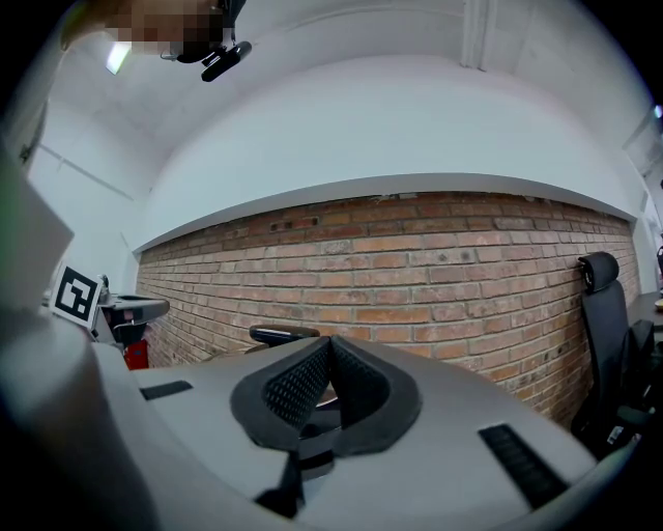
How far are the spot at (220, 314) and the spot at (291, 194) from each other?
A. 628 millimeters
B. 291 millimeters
A
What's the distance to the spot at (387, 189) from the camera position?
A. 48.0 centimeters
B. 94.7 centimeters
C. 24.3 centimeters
A
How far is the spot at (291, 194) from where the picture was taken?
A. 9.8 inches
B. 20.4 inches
B
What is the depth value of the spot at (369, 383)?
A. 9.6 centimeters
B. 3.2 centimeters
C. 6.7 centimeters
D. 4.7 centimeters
C
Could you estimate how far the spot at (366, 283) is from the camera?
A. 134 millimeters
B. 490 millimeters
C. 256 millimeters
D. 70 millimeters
B
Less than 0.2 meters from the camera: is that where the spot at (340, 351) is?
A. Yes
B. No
A
